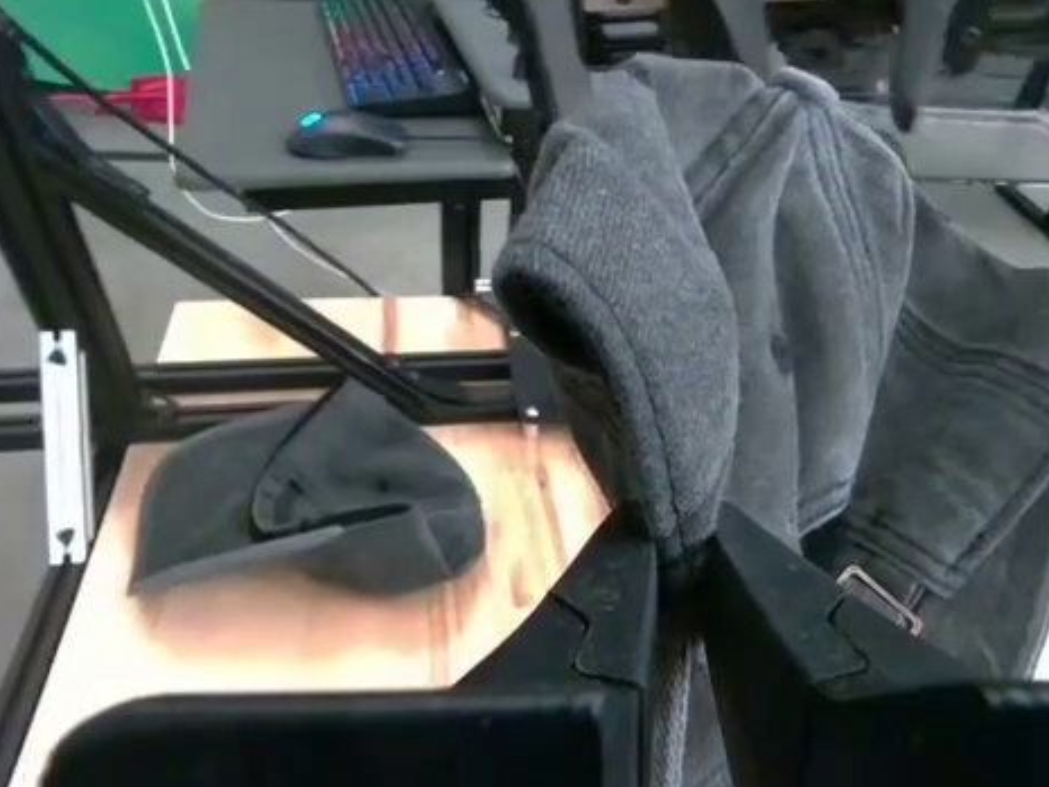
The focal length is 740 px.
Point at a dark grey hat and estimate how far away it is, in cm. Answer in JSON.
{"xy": [316, 485], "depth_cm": 52.2}
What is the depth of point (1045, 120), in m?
3.892
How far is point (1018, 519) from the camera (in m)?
0.149
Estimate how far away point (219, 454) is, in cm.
51.8
